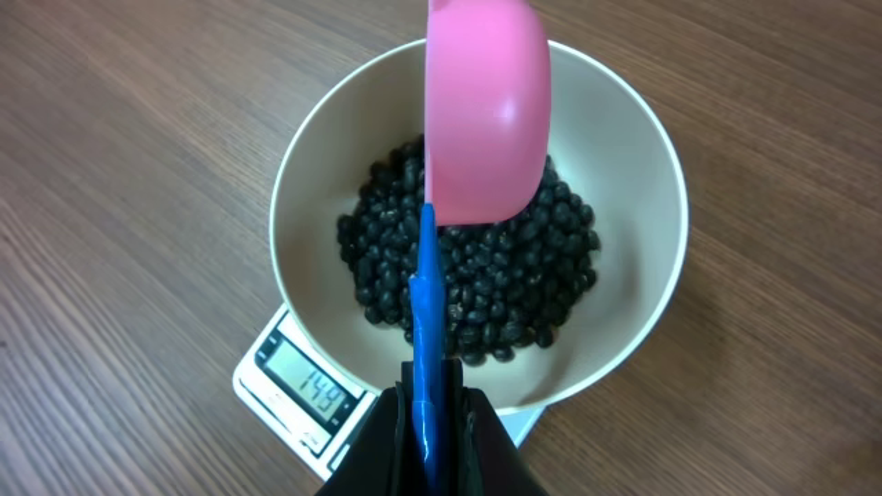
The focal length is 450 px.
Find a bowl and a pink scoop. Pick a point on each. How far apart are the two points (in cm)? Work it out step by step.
Bowl: pixel (611, 149), depth ~ 20.8 cm
Pink scoop: pixel (488, 68), depth ~ 11.5 cm
Offset in the image plane ~ 6.8 cm
Depth offset = 20.8 - 11.5 = 9.3 cm
Distance = sqrt(offset in the image plane**2 + depth offset**2) = sqrt(6.8**2 + 9.3**2) = 11.5 cm
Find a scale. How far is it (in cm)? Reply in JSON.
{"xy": [298, 393], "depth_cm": 25.2}
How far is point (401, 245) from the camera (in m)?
0.221
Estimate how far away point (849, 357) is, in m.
0.235
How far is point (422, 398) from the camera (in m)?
0.080
